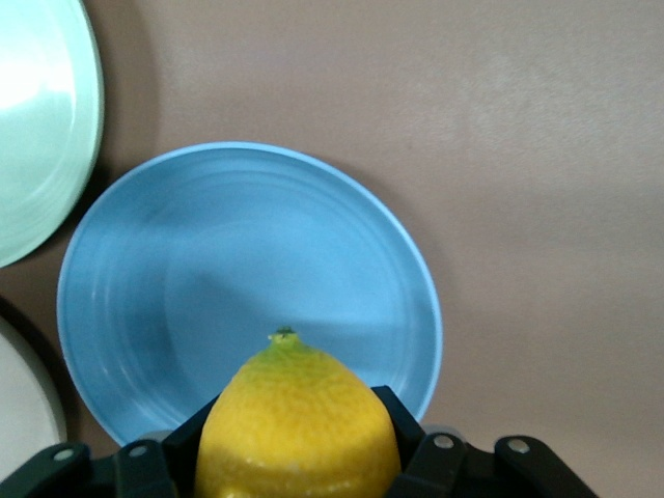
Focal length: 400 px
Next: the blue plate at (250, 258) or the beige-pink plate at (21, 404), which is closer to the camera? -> the blue plate
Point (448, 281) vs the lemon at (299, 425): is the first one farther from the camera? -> yes
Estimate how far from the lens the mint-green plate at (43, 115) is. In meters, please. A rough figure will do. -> approximately 0.20 m
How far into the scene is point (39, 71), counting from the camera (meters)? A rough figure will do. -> approximately 0.19 m
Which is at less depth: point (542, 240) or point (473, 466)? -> point (473, 466)
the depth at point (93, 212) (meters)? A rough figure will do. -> approximately 0.19 m
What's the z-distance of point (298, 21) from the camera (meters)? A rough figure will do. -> approximately 0.19 m
